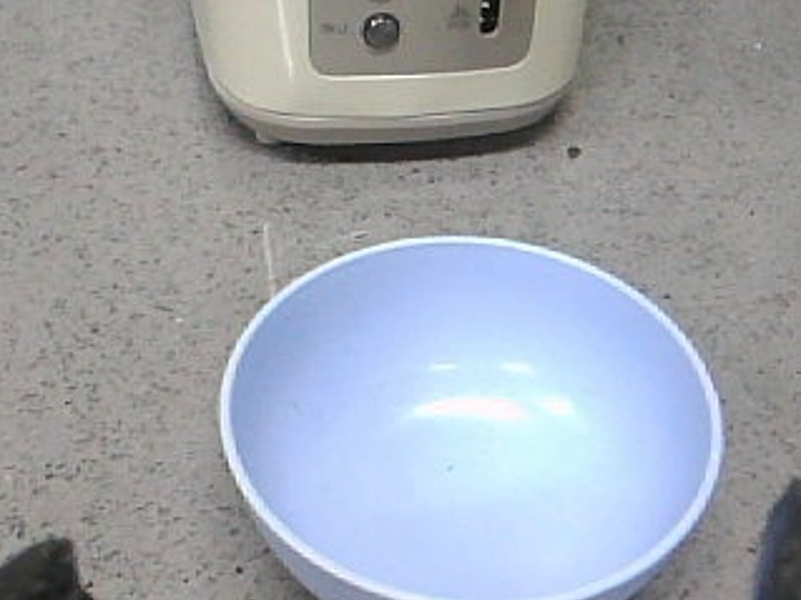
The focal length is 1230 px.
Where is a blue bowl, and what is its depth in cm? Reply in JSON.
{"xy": [473, 430], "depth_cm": 38.4}
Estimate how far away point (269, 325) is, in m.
0.349
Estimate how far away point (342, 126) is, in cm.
46.8
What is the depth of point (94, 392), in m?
0.398
